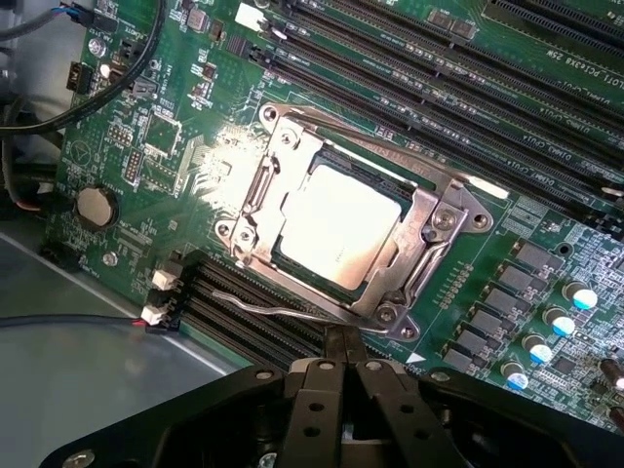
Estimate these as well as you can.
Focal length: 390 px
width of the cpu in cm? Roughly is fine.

Approx. 4 cm

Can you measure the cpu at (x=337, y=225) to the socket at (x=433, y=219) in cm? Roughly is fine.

Approx. 4 cm

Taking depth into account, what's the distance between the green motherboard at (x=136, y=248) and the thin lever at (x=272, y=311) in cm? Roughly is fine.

Approx. 8 cm

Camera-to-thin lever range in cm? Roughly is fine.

Approx. 18 cm

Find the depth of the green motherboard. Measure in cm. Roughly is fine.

Approx. 19 cm

